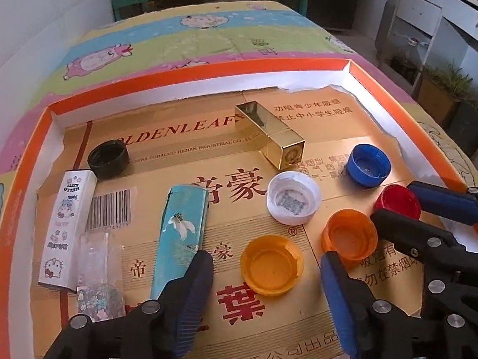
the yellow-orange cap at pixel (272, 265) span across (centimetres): 3.1
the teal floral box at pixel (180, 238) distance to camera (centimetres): 12.1
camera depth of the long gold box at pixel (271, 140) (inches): 6.1
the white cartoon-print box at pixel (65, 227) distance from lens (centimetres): 11.4
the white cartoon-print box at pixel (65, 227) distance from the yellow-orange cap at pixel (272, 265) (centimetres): 12.1
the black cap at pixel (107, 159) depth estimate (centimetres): 15.1
